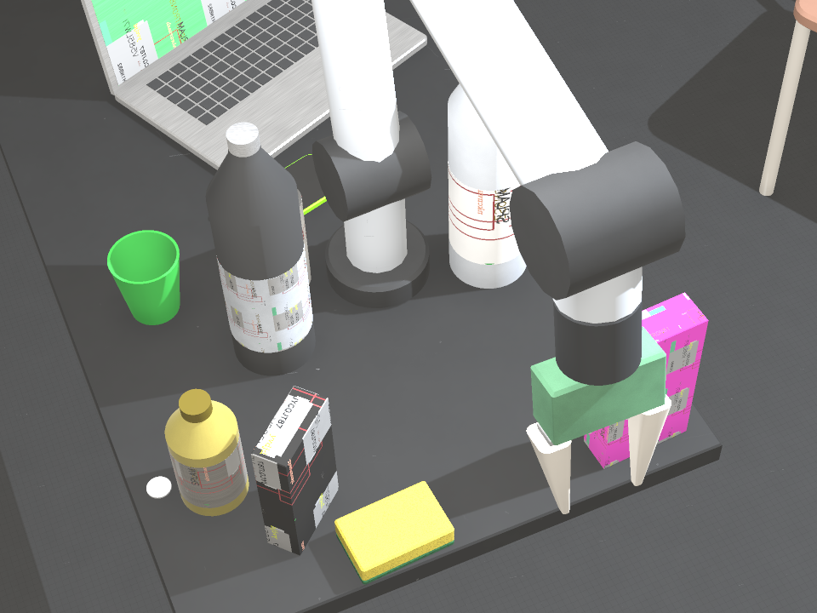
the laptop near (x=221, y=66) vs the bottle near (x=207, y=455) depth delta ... 0.5 meters.
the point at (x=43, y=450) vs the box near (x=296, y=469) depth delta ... 1.3 meters.
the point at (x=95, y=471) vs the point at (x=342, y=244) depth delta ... 0.9 meters.
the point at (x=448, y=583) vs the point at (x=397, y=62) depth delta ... 0.5 meters.
